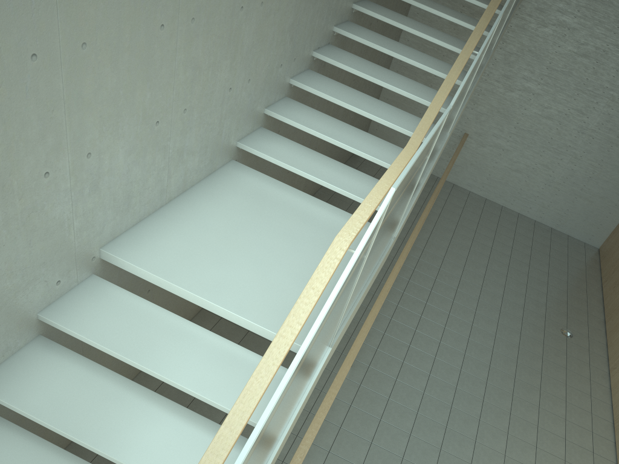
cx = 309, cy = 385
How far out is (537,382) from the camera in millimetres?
6117

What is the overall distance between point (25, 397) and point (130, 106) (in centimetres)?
168

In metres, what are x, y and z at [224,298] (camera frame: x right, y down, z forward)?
(-0.52, -0.54, 3.17)

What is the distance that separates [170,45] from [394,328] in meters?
3.85

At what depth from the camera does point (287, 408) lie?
232 cm

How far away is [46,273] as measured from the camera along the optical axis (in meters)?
2.80

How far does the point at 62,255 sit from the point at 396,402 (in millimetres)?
3415

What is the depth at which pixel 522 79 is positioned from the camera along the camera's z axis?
813 centimetres

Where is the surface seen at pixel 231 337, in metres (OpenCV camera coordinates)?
(-0.80, -0.49, 5.24)

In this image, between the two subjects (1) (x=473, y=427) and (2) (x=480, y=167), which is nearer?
(1) (x=473, y=427)

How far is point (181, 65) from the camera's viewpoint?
10.1ft

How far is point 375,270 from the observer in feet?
12.2

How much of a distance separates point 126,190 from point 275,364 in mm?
1800

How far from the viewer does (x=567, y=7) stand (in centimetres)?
740

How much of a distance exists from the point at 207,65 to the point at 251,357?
196cm

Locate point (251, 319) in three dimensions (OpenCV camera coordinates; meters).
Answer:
(-0.35, -0.40, 3.11)

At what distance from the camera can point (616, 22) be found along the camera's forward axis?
7321 millimetres

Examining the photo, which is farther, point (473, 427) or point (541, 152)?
point (541, 152)

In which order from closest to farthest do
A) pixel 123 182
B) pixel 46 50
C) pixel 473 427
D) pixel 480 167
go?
pixel 46 50
pixel 123 182
pixel 473 427
pixel 480 167

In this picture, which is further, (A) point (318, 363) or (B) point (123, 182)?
(B) point (123, 182)

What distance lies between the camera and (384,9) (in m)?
5.70

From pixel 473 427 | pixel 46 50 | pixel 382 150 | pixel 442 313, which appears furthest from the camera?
pixel 442 313

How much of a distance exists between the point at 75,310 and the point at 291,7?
3094 millimetres
